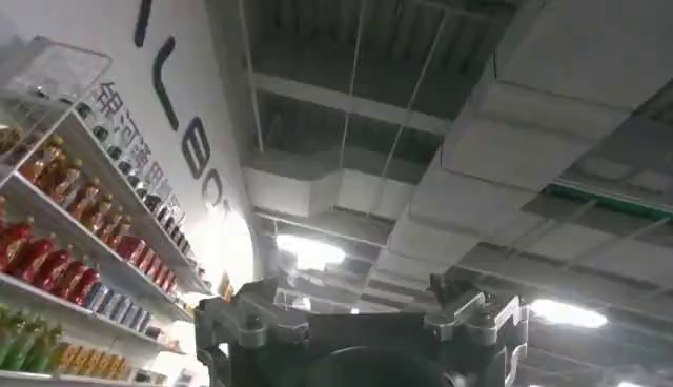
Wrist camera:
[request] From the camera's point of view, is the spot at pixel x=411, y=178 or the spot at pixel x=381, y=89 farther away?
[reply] spot at pixel x=411, y=178
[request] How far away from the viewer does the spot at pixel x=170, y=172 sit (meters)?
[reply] 3.06
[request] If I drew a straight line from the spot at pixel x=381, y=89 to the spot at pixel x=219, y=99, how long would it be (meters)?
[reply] 1.69
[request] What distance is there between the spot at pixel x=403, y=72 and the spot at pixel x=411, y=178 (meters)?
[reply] 1.62
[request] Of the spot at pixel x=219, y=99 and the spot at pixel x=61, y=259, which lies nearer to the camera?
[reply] spot at pixel x=61, y=259
